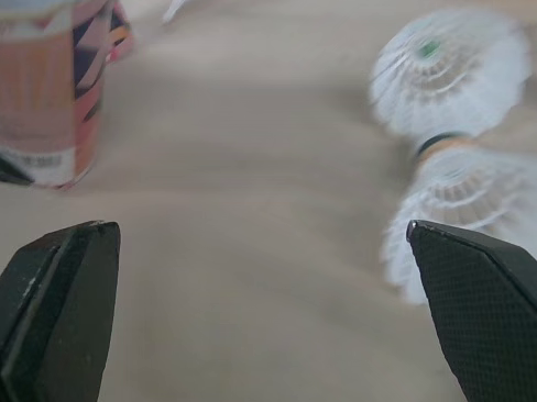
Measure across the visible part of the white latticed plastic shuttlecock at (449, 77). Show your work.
Real size ≈ 5.9 cm
Endpoints: (446, 10), (453, 129)
Size in pixels = √((453 − 446)² + (129 − 10)²) = 119 px
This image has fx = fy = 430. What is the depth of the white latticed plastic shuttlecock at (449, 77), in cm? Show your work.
Distance from the camera = focal length × real size ÷ size in pixels = 430 × 5.9 ÷ 119 = 21.3 cm
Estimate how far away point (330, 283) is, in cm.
16.2
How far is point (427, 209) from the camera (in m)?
0.166
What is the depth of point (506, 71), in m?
0.201
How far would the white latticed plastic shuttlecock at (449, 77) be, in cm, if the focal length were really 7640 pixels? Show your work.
Distance from the camera = focal length × real size ÷ size in pixels = 7640 × 5.9 ÷ 119 = 378.8 cm
